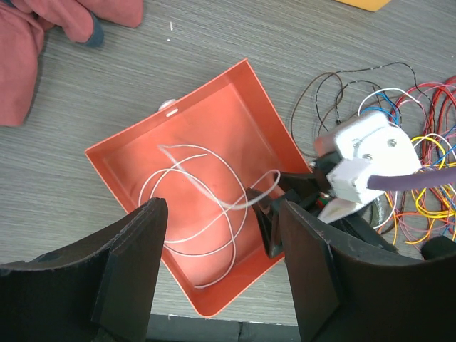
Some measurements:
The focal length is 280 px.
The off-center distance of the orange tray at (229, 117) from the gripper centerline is 0.2 inches to the right.
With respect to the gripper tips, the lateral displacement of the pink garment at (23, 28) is 7.3 inches to the left.
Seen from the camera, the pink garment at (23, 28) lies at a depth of 10.2 inches.
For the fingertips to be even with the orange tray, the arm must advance 7.5 inches.
